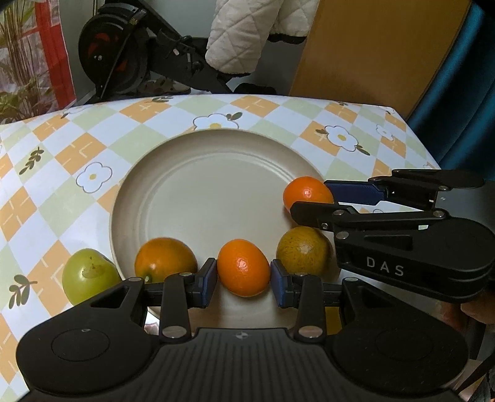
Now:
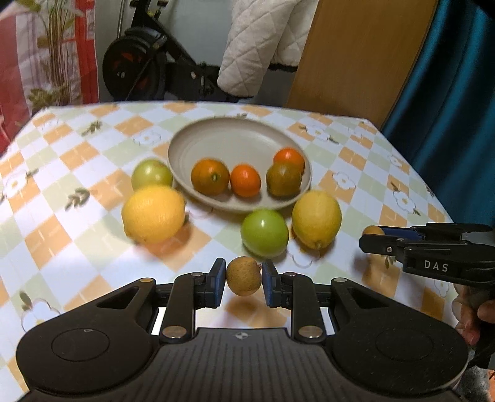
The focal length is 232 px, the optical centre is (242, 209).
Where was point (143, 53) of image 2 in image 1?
[120, 31]
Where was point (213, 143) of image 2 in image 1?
[188, 182]
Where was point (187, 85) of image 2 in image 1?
[172, 62]
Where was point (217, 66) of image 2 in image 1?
[205, 39]
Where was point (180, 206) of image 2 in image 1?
hidden
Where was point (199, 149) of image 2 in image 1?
[167, 197]
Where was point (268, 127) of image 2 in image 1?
[275, 144]
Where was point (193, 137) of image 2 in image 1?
[158, 174]
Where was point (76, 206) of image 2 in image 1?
[20, 304]
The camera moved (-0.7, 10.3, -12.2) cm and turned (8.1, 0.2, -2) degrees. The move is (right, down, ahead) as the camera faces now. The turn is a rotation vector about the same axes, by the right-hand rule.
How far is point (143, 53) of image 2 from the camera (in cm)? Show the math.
In image 1: (120, 31)
Lens distortion: too large to triangulate
Estimated depth: about 89.1 cm
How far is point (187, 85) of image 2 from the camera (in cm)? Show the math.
In image 1: (172, 62)
Lens distortion: too large to triangulate
Estimated depth: about 101.7 cm
